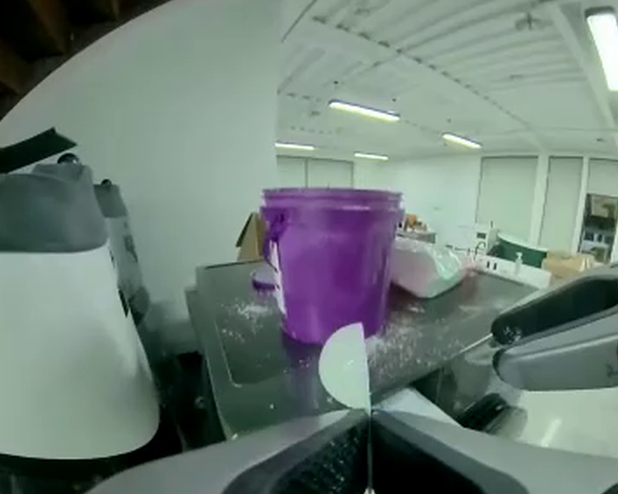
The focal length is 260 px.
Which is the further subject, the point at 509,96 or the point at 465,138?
the point at 465,138

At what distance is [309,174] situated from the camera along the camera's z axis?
5.483 metres

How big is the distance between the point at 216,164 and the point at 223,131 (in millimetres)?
180

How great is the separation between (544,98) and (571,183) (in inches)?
95.63

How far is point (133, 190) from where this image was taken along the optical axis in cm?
123.2

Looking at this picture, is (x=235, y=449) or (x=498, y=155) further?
(x=498, y=155)

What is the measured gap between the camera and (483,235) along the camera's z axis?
4.848m

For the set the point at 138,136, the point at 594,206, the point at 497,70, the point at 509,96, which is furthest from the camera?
the point at 594,206

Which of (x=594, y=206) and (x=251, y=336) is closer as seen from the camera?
(x=251, y=336)

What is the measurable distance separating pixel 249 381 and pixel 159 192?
133.9 centimetres

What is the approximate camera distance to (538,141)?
11.833ft

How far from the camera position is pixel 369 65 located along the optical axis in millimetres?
2643

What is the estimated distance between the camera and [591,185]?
3238 mm

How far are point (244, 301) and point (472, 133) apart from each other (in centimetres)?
536.3

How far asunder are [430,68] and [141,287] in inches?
131.03

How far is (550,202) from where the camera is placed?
386.7cm

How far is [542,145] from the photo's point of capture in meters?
3.708

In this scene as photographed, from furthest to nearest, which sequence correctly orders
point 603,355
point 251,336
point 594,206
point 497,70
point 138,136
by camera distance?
1. point 594,206
2. point 497,70
3. point 138,136
4. point 251,336
5. point 603,355

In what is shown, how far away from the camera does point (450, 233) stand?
17.722 feet

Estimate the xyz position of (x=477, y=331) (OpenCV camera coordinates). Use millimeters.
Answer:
(213, 106, 279)

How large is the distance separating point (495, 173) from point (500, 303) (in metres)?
5.901

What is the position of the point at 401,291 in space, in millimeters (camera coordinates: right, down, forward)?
(160, 77, 436)

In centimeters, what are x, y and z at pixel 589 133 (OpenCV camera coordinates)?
(422.1, -201.7, 261.0)
